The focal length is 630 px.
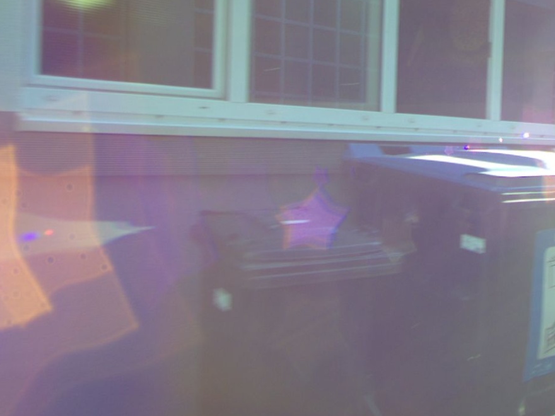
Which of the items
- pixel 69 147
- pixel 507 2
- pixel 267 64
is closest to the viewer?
pixel 69 147

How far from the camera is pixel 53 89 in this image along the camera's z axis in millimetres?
2647

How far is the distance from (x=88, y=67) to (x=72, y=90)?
128 millimetres

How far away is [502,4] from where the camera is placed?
3.84m

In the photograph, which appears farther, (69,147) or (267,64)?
(267,64)

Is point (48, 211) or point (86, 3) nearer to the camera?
point (48, 211)

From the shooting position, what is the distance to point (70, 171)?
8.02 ft

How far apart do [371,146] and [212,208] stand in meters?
0.86

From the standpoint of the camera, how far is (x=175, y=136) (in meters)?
2.60

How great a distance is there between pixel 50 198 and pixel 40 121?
0.26 m

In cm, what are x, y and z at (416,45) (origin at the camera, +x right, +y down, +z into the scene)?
(166, -187, 724)

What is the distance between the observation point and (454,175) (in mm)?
2359

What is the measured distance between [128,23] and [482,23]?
1299 cm

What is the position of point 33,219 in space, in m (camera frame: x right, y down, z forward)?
(-0.83, 0.03, 2.40)

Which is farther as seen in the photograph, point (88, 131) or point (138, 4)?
point (138, 4)

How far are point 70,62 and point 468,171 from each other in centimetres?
165

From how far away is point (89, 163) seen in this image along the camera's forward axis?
2444 millimetres

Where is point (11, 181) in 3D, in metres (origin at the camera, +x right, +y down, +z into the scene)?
(-0.89, -0.10, 2.36)

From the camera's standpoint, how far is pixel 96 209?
2.49 m

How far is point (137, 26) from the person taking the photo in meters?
2.83

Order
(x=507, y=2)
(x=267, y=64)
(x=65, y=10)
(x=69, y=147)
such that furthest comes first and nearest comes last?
1. (x=507, y=2)
2. (x=267, y=64)
3. (x=65, y=10)
4. (x=69, y=147)

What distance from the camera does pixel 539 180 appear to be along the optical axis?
227cm

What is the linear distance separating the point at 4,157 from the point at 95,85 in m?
0.56
